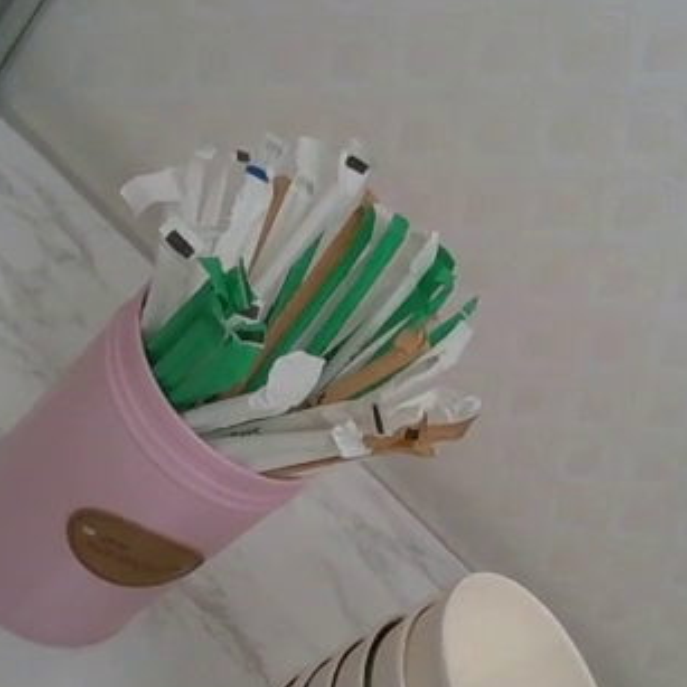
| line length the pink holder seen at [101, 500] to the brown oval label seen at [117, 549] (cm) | 2.3 |
